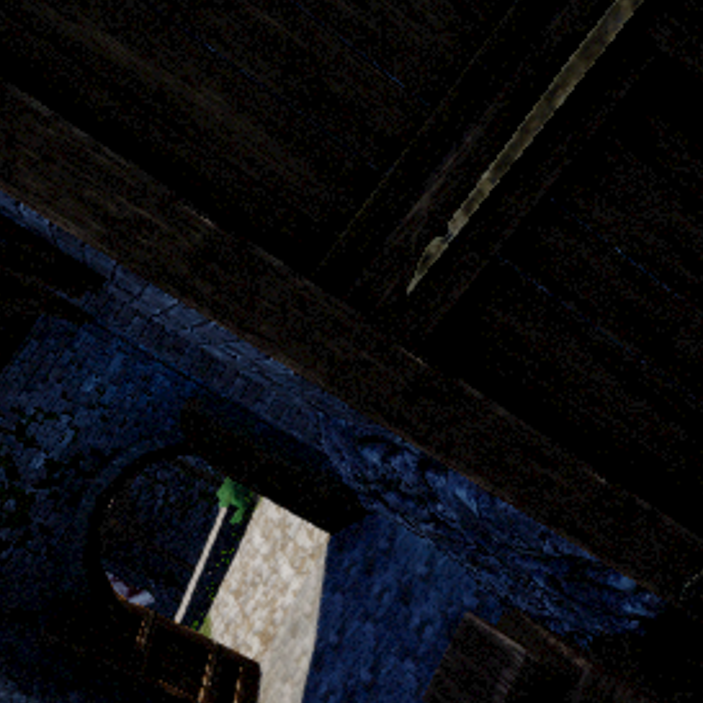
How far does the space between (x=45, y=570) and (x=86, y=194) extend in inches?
527

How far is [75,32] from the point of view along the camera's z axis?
1070 millimetres

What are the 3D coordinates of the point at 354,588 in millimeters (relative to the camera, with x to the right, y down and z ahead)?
(95, 3541, 12682)

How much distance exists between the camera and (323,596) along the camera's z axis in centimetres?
1354

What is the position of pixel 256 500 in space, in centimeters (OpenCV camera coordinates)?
(-239, 384, 2200)

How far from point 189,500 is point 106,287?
102 feet

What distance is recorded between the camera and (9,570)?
43.1 ft

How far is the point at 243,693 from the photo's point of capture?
44.0 ft

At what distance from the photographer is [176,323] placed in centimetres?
550

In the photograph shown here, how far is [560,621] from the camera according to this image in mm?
6062

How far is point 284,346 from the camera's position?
122 centimetres

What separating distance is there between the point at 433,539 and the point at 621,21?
17.4ft

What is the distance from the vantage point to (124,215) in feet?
3.72

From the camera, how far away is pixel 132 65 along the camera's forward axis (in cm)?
109

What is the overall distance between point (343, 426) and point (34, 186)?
448 cm

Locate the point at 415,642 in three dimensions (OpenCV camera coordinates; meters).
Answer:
(0.84, 3.54, 10.30)
